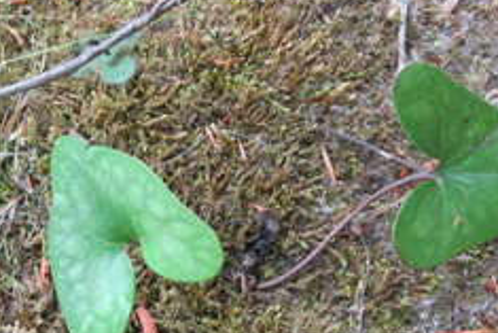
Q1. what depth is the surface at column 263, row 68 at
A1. The surface at column 263, row 68 is at a depth of 36 cm.

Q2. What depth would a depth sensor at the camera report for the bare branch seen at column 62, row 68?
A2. The bare branch seen at column 62, row 68 sits 34 cm from the camera.

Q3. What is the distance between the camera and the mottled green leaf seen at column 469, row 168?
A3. The range from the camera to the mottled green leaf seen at column 469, row 168 is 32 cm.

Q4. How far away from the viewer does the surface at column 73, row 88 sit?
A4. Measured from the camera, the surface at column 73, row 88 is 36 cm away.

